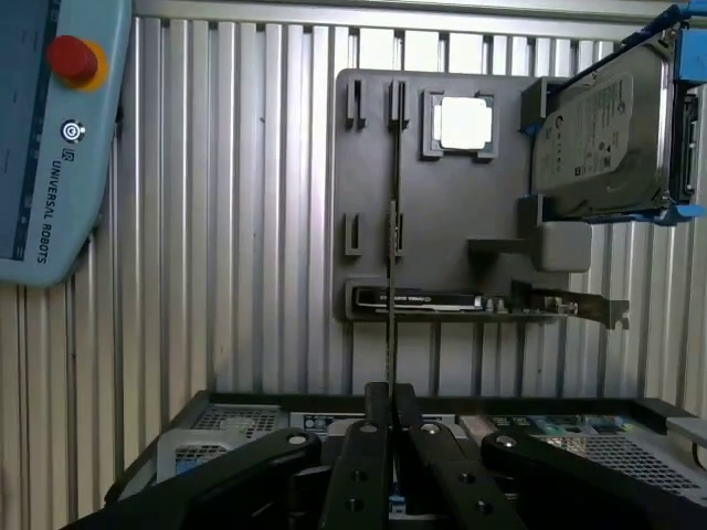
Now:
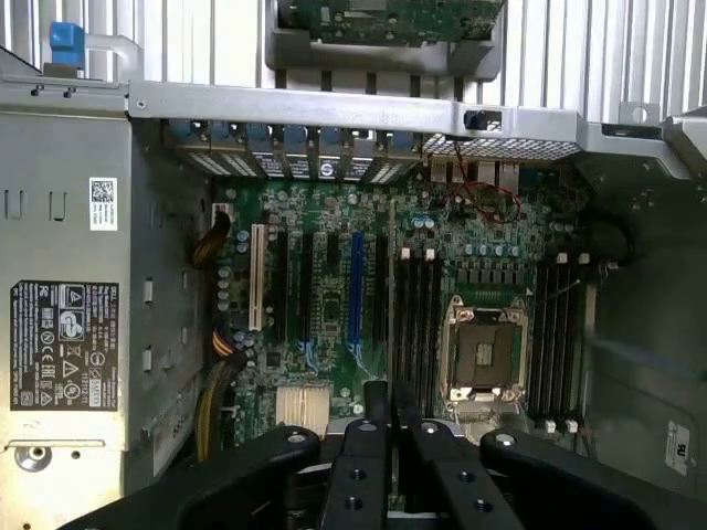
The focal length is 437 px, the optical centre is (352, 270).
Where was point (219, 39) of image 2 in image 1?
[289, 297]
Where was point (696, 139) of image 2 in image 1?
out of view
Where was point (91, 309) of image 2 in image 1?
out of view
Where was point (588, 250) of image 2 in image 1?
hidden
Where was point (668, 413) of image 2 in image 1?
out of view
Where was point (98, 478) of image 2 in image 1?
out of view
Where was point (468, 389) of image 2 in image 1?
out of view
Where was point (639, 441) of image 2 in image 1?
out of view
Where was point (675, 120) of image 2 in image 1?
out of view
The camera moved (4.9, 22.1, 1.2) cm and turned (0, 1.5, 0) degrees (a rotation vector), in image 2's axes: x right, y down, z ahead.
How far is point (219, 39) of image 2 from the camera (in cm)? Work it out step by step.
In image 1: (289, 297)
Lens distortion: small
Without the rotation = (289, 297) rotated by (0, -1.5, 0) degrees = (277, 297)
Disparity in y = 297 - 39 = 258 px
Pixels from centre = 297 - 270 = 27 px
Depth = (focal length · move down - pixels from centre · move ahead) / disparity = (437 · 22.1 - 27 · 1.2) / 258 = (9657.7 - 32.4) / 258 = 9625.3 / 258 = 37.3 cm
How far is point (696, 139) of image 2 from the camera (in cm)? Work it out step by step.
In image 1: out of view, so can't triangulate
Depth by eye ≈ 23.5 cm
